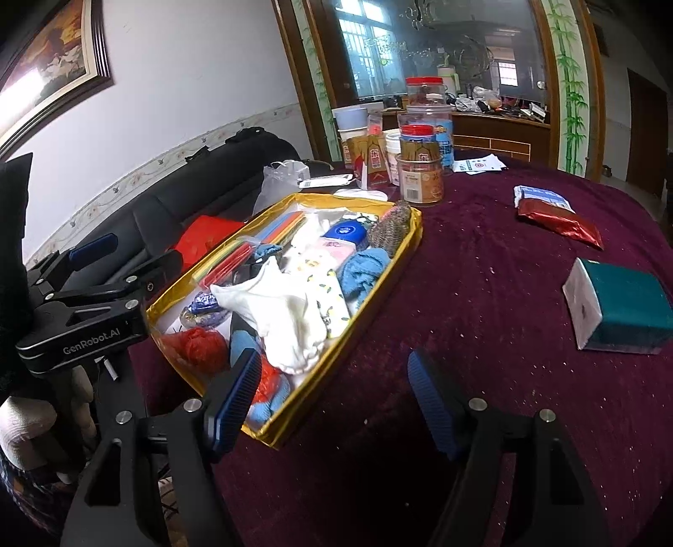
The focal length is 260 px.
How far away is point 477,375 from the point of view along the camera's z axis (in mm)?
181

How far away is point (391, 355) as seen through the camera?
217mm

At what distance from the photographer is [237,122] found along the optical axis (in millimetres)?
1322

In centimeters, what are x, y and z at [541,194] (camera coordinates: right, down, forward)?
(38.6, -16.7, 35.1)

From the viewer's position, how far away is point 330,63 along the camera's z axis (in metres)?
1.13

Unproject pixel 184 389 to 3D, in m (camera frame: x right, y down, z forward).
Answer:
(-0.157, 0.110, 0.219)

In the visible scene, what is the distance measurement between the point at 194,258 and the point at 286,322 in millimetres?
782

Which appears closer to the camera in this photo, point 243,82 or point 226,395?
point 226,395

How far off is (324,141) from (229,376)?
1.86 metres

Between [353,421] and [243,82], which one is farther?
[243,82]

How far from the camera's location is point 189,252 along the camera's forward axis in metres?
0.84

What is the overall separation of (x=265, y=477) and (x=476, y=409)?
0.539ft

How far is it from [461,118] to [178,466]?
133.8cm

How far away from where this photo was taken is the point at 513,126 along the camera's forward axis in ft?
2.59

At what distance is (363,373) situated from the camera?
210 millimetres

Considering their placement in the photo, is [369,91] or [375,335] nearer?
[375,335]

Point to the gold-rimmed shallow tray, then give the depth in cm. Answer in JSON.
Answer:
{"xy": [378, 286], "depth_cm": 22.8}

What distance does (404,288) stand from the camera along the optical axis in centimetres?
27.6
